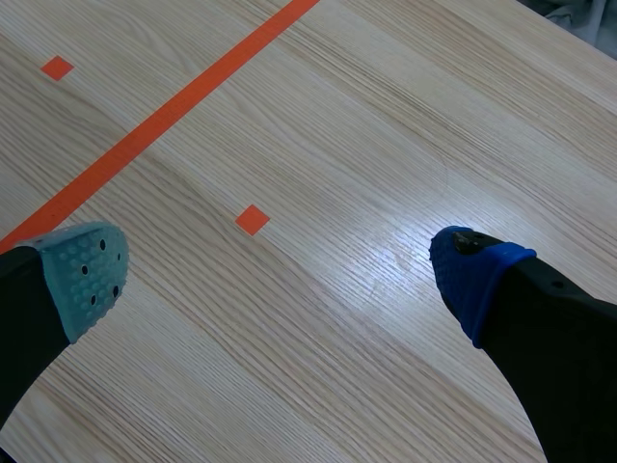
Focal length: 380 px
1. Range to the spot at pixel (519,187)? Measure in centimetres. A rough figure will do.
34 cm.
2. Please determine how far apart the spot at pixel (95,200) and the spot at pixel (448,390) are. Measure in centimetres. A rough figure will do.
They're about 30 cm apart.
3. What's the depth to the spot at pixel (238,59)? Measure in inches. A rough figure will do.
The depth is 14 in.
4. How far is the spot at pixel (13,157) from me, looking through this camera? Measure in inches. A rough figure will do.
Looks like 11 in.
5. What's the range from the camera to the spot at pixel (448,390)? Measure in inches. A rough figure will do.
Somewhere near 11 in.
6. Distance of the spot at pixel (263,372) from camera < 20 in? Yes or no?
Yes
